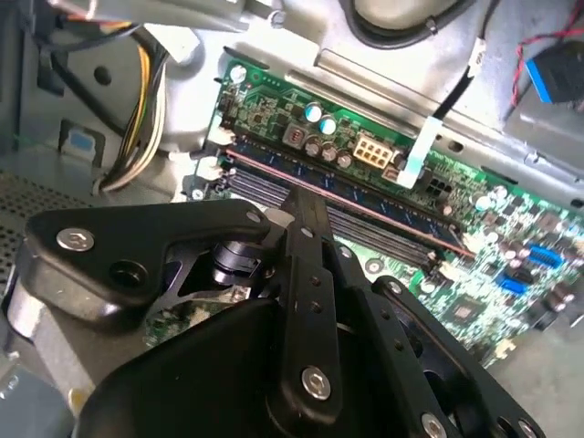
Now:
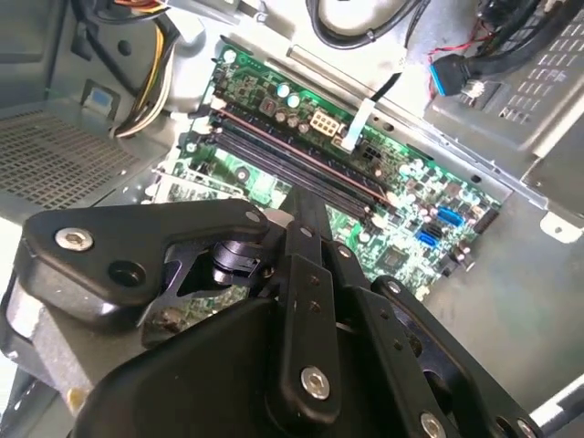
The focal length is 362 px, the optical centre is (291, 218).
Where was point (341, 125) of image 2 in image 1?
[395, 152]
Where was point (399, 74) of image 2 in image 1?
[473, 76]
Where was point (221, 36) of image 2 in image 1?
[225, 48]
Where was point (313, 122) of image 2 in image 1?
[357, 152]
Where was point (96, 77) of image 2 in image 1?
[72, 115]
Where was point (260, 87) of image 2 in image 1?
[282, 110]
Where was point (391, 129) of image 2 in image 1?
[458, 148]
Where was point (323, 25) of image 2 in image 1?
[362, 19]
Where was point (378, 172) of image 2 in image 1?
[447, 210]
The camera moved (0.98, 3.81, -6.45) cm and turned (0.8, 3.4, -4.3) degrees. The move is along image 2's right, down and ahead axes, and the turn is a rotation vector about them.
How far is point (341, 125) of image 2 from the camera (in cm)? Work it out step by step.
Match in image 1: (395, 152)
Lens distortion: small
Corrected for the turn = (395, 152) rotated by (-0.8, -3.4, 4.3) degrees = (376, 165)
Parallax in y = 165 - 125 = 40 px
Pixels from centre = 165 - 218 = -53 px
Depth = (focal length * move down - pixels from centre * move ahead) / parallax = (362 * 3.81 - (-53) * (-6.45)) / 40 = (1379.22 - 341.85) / 40 = 1037.37 / 40 = 25.9 cm
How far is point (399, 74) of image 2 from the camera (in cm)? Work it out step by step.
Match in image 1: (473, 76)
Lens distortion: small
Corrected for the turn = (473, 76) rotated by (-0.8, -3.4, 4.3) degrees = (456, 98)
Parallax in x = 456 - 399 = 57 px
Pixels from centre = 456 - 291 = 165 px
Depth = (focal length * move right - pixels from centre * move ahead) / parallax = (362 * 0.98 - 165 * (-6.45)) / 57 = (354.76 - (-1064.25)) / 57 = 1419.01 / 57 = 24.9 cm
